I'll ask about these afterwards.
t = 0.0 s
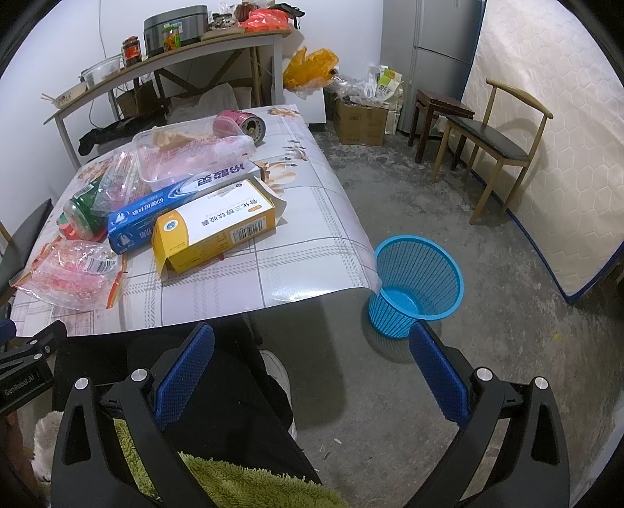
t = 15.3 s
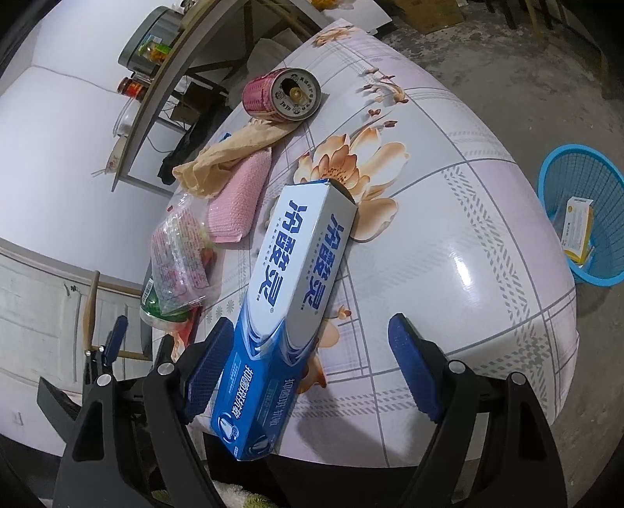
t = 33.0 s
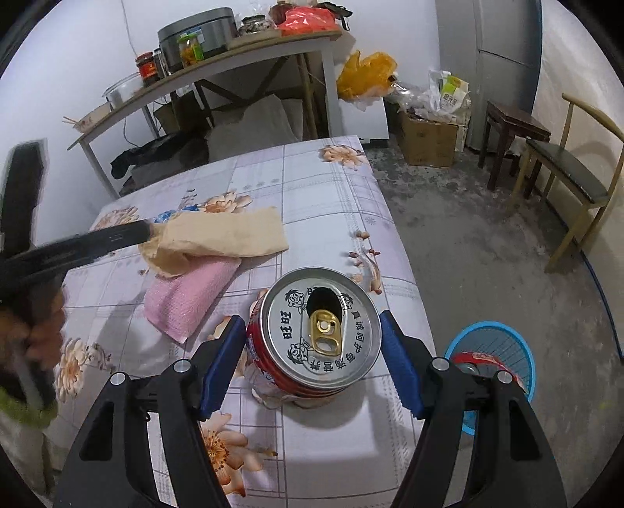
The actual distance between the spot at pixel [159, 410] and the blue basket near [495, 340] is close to 24 inches.
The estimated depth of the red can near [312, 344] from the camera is 4 inches.
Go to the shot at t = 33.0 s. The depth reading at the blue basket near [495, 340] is 16 inches.
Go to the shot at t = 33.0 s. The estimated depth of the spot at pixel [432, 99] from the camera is 38 inches.
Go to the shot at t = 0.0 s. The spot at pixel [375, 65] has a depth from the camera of 63 inches.
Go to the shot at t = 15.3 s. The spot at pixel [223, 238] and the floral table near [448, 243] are 8 inches apart.
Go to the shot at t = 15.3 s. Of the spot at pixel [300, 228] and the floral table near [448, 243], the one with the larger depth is the spot at pixel [300, 228].
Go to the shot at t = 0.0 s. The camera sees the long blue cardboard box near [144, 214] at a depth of 8 inches.
